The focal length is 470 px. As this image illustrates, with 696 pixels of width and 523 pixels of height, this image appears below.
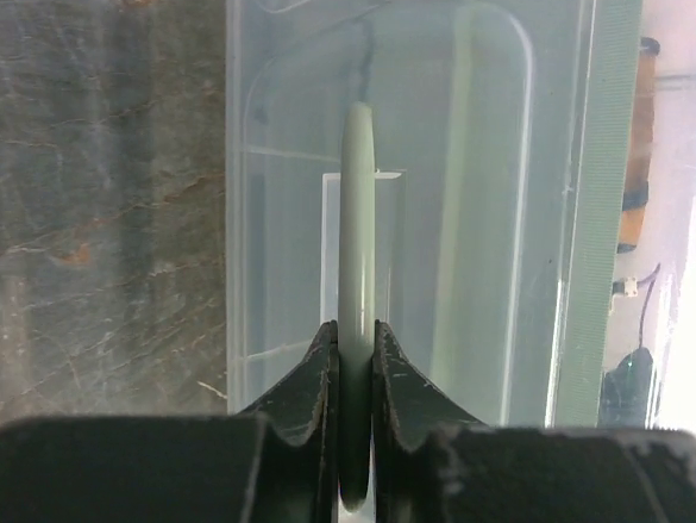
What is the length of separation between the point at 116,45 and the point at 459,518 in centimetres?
32.1

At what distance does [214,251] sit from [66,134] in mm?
127

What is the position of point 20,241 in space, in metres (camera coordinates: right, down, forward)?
(-0.173, -0.011, 0.250)

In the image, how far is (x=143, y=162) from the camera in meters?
0.302

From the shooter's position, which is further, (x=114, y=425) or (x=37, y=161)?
(x=37, y=161)

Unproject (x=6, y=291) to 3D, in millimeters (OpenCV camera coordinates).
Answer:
(-179, 16, 248)

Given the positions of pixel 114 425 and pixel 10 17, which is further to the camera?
pixel 10 17

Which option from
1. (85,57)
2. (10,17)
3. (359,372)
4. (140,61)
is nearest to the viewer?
(359,372)

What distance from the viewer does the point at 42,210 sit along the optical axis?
25.7 centimetres

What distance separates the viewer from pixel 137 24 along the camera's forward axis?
288 mm

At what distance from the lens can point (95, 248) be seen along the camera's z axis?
0.928ft

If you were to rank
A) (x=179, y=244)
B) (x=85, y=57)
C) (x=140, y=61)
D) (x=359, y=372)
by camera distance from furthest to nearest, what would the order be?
1. (x=179, y=244)
2. (x=140, y=61)
3. (x=85, y=57)
4. (x=359, y=372)

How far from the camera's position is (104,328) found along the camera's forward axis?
0.293m

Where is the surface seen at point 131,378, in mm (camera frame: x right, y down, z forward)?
(-144, 78, 312)

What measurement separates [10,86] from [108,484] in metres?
0.278

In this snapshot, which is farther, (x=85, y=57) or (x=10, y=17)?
(x=85, y=57)

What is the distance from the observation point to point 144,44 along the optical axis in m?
0.293

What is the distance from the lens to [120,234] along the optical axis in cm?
29.5

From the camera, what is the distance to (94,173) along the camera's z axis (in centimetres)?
27.7

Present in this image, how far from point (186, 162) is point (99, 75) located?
0.074m

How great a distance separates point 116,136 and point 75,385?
152 millimetres

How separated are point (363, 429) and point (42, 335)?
230mm

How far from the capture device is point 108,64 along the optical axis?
277 millimetres
